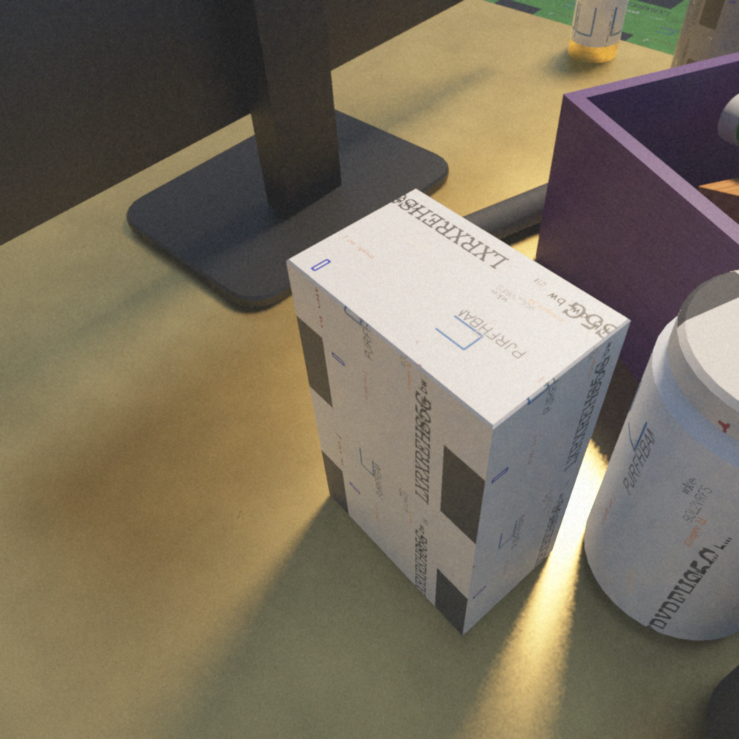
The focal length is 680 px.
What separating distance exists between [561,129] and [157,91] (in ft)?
0.794

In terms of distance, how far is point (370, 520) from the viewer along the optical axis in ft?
1.074

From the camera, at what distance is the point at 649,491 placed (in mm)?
250

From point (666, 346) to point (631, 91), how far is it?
224mm

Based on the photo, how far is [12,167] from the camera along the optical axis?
1.197ft

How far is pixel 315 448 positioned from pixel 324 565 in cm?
7.1

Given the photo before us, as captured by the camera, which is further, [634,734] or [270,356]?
[270,356]

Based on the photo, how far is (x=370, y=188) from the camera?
20.77 inches

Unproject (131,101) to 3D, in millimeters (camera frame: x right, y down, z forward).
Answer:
(-139, -157, 396)

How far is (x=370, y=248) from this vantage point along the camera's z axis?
0.241m

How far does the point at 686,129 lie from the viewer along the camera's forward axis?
430mm

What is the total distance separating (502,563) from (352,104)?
0.488 metres

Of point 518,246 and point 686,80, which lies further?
point 518,246

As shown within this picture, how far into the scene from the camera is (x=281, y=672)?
0.303m

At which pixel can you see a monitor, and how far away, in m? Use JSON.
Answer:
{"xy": [183, 87], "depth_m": 0.417}

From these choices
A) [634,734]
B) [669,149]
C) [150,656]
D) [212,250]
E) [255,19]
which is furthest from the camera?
[212,250]

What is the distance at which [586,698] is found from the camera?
0.951 ft

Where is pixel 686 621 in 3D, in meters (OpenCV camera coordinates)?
(0.134, 0.106, 0.285)
